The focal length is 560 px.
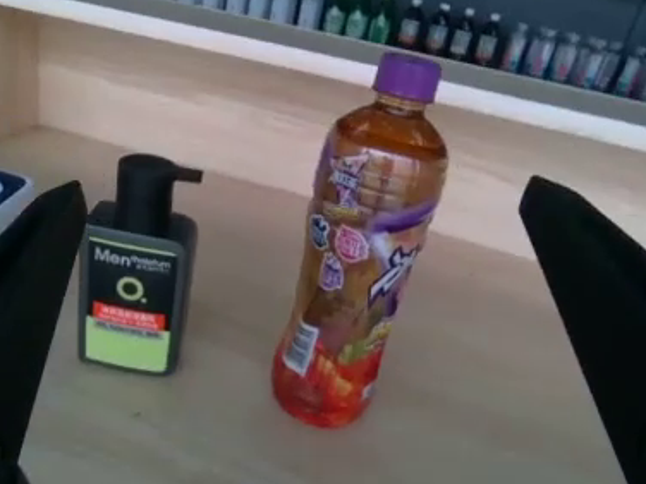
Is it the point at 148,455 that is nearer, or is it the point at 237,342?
the point at 148,455

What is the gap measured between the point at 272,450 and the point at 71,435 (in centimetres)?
11.3

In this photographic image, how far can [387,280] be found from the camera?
28.0 cm

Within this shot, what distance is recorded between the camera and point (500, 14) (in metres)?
1.927

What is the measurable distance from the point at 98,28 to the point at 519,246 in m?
0.515

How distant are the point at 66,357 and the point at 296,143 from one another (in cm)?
34.2

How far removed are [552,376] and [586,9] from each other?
5.831ft

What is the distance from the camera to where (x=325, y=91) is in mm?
569

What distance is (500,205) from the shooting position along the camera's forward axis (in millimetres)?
588

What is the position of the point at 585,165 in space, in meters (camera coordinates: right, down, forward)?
(0.247, -0.073, 0.555)

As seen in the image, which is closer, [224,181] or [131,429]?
[131,429]

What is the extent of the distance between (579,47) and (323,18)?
0.822m

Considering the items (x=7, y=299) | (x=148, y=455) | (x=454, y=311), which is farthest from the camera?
(x=454, y=311)

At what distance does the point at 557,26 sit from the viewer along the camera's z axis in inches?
74.93

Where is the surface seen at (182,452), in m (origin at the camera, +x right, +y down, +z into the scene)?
(-0.078, 0.117, 0.310)

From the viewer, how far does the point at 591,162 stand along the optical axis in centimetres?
55.2

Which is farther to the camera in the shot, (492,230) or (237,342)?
(492,230)

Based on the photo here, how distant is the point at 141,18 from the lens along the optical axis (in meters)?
0.486

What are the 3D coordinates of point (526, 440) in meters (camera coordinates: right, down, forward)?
(0.132, 0.130, 0.385)

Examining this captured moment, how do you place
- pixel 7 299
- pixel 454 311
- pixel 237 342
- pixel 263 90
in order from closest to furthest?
pixel 7 299 < pixel 237 342 < pixel 454 311 < pixel 263 90

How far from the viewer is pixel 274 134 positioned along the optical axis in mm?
604

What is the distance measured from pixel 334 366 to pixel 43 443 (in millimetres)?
162

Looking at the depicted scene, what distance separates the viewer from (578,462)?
382 millimetres
